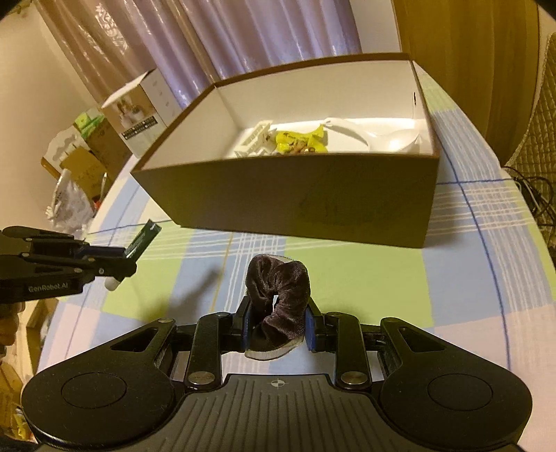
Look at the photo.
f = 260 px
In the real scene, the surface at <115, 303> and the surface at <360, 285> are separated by 34 centimeters, point to point.
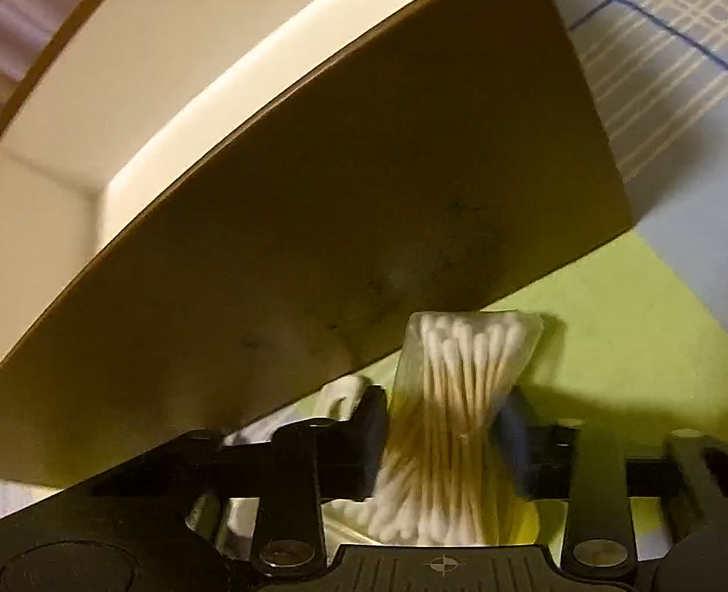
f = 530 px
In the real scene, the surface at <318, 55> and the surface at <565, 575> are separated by 30 centimeters, point to point.
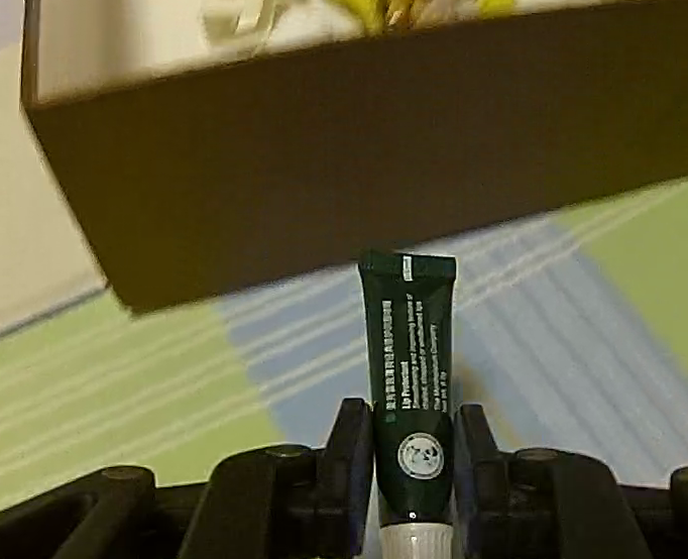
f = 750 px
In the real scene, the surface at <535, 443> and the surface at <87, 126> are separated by 18 centimeters, point to point.
